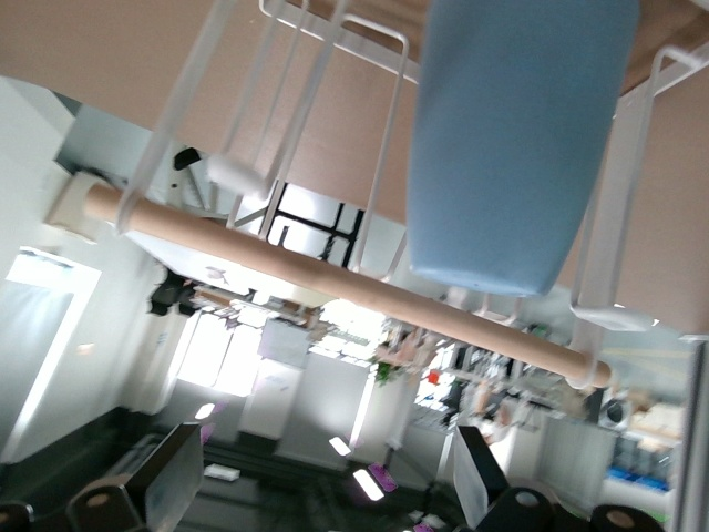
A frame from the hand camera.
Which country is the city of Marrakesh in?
Marrakesh is in Morocco.
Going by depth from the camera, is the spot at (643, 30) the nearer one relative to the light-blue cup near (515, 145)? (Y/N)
N.
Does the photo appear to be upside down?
Yes, it does.
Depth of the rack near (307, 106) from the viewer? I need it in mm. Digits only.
211
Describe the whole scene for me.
The view is upside down, with a light-blue cup in a white wire rack that has a wooden bar, on a tan surface. Two dark gripper fingers reach in from the bottom edge. Behind them is a bright room with windows, ceiling lights and cluttered shelves or tables.
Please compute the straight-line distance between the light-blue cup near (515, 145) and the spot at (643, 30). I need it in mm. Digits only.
121
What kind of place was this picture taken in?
It was taken indoors, in a large, bright room with white walls and cluttered work areas.
